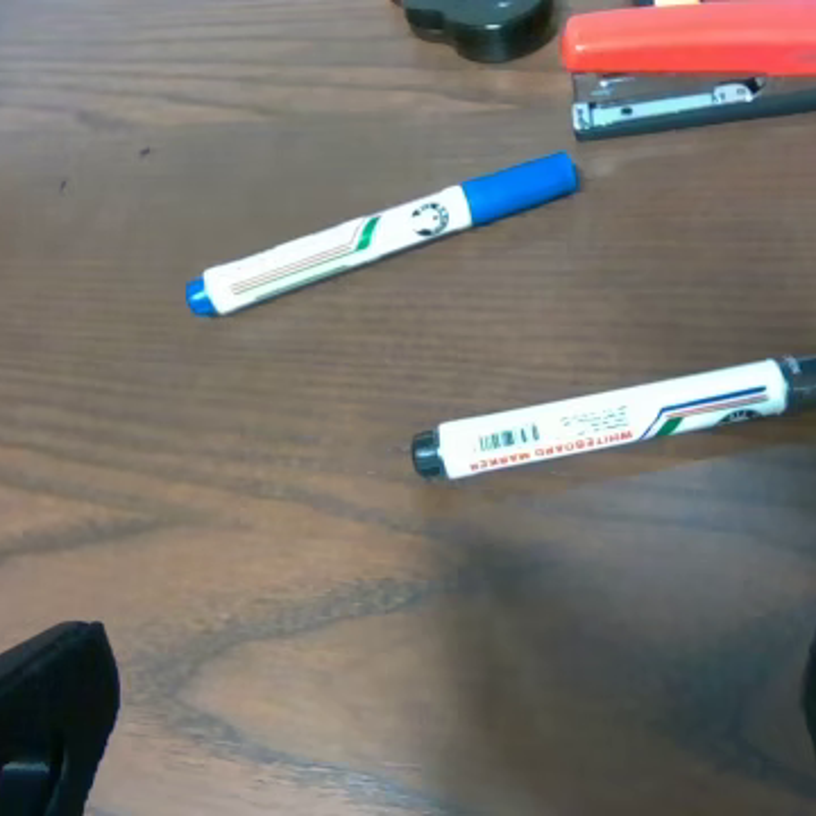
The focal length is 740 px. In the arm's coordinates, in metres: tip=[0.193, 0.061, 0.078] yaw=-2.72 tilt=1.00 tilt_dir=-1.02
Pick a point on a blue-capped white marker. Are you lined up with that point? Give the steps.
Blue-capped white marker: pixel (486, 200)
Spot straight below the gripper: (526, 760)
Gap right in the image ~ -0.005 m
Gap up in the image ~ 0.170 m
Image right, in the arm's axes = (cos(yaw), sin(yaw)) = (cos(-2.72), sin(-2.72)) = (-0.912, -0.409)
Image up, in the arm's axes = (-sin(yaw), cos(yaw)) = (0.409, -0.912)
Move = gap right * image right + gap up * image up = -0.005 * (-0.912, -0.409) + 0.170 * (0.409, -0.912) = (0.074, -0.153) m
Goal = tip + move = (0.193, 0.061) + (0.074, -0.153) = (0.267, -0.092) m
Length of the move = sqrt(0.074**2 + (-0.153)**2) = 0.170 m
Lined up (within 0.02 m)? 0.170 >= 0.02, so no
